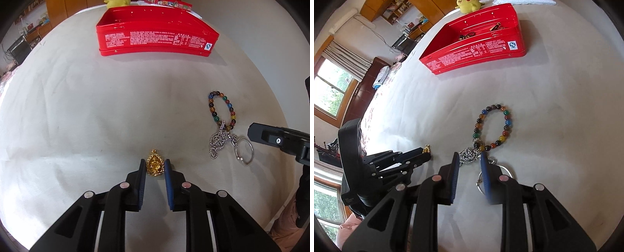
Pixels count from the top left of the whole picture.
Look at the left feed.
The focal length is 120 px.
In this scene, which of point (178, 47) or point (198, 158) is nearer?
point (198, 158)

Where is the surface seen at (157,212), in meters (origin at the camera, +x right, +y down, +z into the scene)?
(0.002, 0.087, 0.107)

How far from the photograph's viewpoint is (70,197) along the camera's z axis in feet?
0.32

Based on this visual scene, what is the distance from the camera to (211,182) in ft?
0.41

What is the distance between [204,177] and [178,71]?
17.0cm

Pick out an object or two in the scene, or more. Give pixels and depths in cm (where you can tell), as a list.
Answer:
- bunched silver chain [219,140]
- red tin [155,38]: 17.0 cm
- gold pendant [154,166]: 12.2 cm
- multicoloured bead bracelet [213,112]
- key ring [250,149]

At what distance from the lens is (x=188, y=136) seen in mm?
143

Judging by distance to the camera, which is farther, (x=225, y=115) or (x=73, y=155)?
(x=225, y=115)

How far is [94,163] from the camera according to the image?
0.12 meters

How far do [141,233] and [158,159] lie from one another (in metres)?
0.09

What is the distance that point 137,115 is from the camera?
144 mm

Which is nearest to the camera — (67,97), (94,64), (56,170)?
(56,170)

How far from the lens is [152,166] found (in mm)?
122

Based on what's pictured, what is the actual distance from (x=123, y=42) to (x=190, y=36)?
0.422 ft

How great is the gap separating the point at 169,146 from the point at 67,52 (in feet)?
1.04

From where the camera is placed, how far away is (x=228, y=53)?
10.47 inches

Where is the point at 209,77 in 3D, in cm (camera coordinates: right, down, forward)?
(10.2, -10.3, 19.2)

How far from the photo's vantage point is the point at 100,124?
0.439 ft
